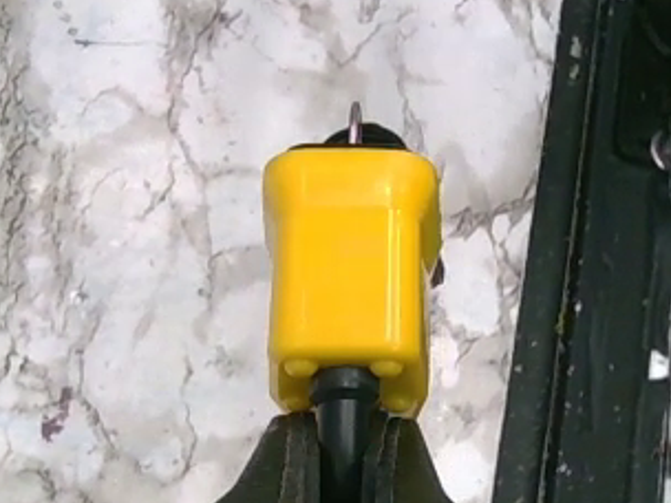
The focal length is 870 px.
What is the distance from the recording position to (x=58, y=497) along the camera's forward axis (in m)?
0.375

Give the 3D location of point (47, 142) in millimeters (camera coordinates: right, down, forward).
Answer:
(-137, -51, 430)

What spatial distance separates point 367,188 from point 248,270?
29.9cm

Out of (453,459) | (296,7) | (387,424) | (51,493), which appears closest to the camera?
(387,424)

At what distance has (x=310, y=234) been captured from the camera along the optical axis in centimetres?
13.1

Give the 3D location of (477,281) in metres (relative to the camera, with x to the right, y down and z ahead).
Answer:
(0.075, 0.016, 0.453)

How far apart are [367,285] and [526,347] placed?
13.28 inches

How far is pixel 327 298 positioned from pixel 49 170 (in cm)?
32.9

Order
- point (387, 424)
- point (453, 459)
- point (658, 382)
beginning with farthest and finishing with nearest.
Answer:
point (658, 382), point (453, 459), point (387, 424)

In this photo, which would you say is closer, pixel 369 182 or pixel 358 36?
pixel 369 182

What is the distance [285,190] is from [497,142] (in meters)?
0.368

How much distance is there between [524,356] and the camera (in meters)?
0.447

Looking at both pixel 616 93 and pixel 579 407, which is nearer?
pixel 579 407

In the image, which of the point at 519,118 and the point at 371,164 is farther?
the point at 519,118

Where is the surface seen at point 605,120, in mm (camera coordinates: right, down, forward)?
(158, -76, 504)

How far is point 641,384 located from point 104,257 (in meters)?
0.284

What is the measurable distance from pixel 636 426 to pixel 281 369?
14.41 inches

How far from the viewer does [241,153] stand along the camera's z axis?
17.68 inches

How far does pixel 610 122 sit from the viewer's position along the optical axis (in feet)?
1.654

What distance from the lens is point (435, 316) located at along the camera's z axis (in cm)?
44.1

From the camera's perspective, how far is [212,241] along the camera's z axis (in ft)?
1.410

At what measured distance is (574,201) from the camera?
1.592ft

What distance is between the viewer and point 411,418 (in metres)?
0.143
